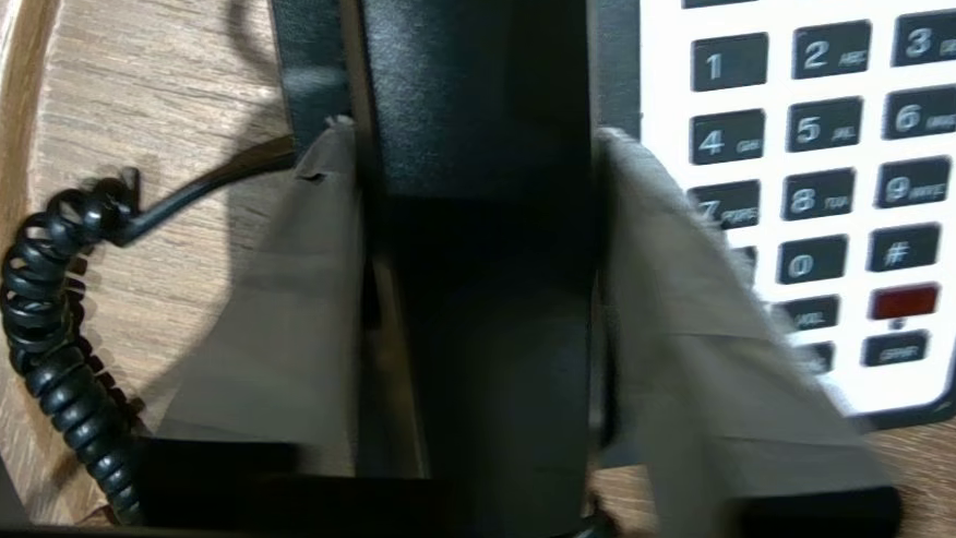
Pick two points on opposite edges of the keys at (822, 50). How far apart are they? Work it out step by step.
Physical size ~ 1.6 cm
Endpoints: (795, 54), (869, 45)
Size in pixels = sqrt((869 - 795)**2 + (54 - 45)**2) = 75 px
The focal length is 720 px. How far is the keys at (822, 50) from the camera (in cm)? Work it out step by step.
Depth = focal length * physical size / size in pixels = 720 * 1.6 / 75 = 15.4 cm
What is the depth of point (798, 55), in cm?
15.6
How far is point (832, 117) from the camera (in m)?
0.161
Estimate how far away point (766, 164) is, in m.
0.164
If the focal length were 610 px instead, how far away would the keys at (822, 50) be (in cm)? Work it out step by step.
Depth = focal length * physical size / size in pixels = 610 * 1.6 / 75 = 13.0 cm
